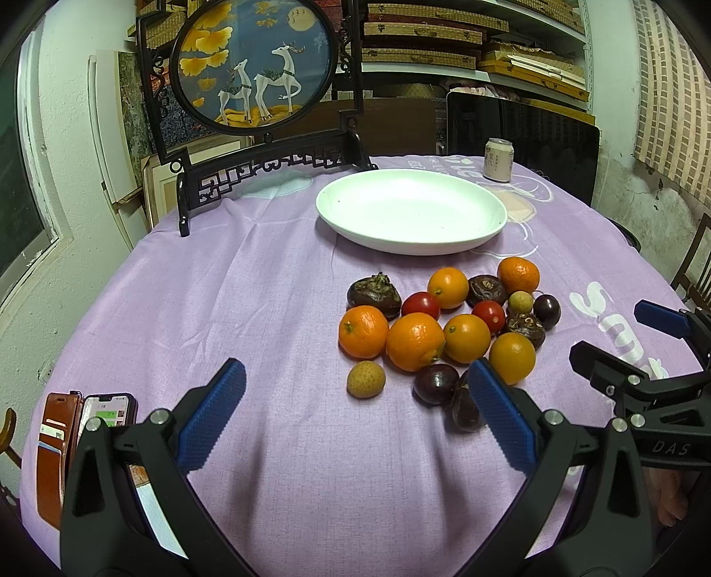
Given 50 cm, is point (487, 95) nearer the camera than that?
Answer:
No
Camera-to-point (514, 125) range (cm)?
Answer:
96.5
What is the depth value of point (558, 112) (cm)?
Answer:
91.3
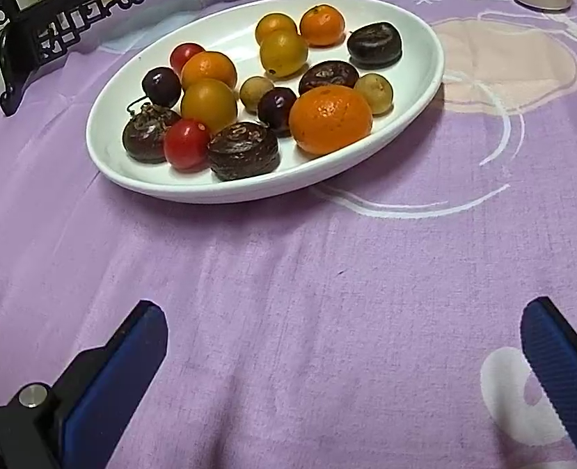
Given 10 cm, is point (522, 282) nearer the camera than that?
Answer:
No
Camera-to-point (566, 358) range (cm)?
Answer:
7.5
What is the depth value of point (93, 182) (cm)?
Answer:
28.9
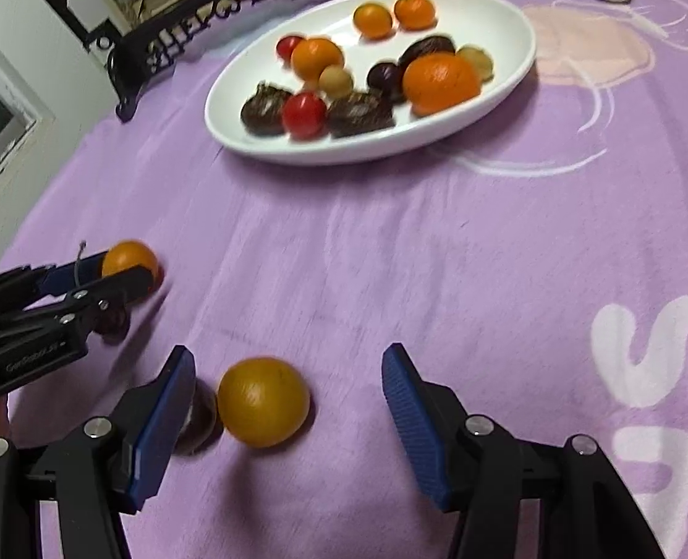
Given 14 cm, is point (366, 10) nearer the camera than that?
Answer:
No
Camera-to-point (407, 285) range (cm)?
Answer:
17.2
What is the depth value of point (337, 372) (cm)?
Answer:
16.0
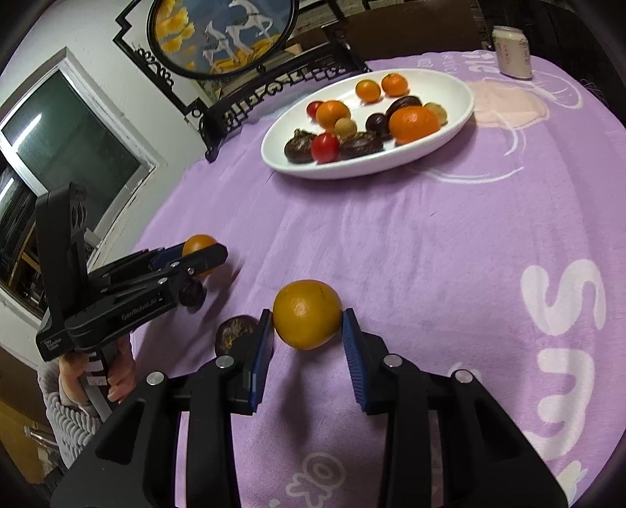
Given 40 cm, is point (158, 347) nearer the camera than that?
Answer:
Yes
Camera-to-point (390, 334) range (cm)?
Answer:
12.6
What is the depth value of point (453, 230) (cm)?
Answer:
14.1
